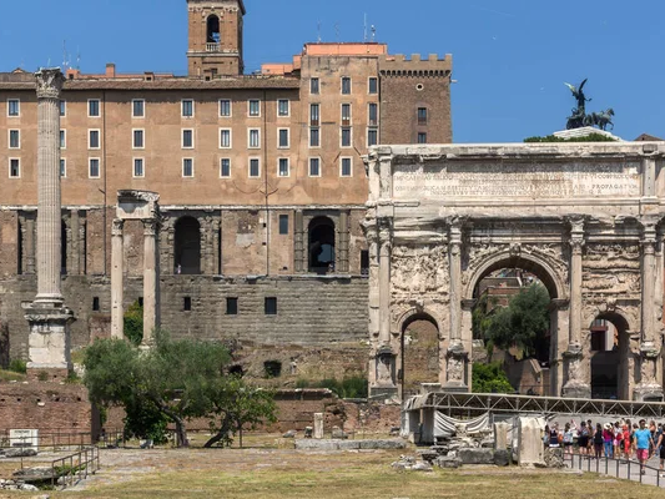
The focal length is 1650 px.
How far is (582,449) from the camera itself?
43.4m

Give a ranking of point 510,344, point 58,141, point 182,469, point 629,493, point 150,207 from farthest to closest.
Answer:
point 510,344 → point 150,207 → point 58,141 → point 182,469 → point 629,493

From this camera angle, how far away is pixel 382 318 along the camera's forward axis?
57226 millimetres

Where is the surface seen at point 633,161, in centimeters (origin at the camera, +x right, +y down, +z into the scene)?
(1049, -307, 5776)

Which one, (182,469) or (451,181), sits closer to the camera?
(182,469)

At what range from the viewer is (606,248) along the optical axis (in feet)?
188

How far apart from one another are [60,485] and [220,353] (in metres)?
18.0

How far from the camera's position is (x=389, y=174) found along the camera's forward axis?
189 ft

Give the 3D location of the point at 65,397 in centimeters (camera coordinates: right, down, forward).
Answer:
(-723, 401, 4478)

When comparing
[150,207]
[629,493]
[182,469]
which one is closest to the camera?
[629,493]

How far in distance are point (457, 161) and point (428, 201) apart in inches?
70.3

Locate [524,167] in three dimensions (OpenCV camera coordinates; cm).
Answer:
(674, -287, 5809)

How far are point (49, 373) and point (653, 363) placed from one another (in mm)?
20392

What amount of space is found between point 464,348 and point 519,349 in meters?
22.9

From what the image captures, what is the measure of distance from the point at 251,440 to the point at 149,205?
1774cm

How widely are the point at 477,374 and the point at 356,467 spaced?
114 feet

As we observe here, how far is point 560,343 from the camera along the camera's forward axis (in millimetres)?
56939

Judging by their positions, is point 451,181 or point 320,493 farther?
point 451,181

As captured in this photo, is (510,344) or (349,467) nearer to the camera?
(349,467)

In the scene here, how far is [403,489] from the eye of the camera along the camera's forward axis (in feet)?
103

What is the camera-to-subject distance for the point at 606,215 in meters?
57.3

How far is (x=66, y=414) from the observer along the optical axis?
44.7 meters

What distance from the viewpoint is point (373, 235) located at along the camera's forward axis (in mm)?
57600
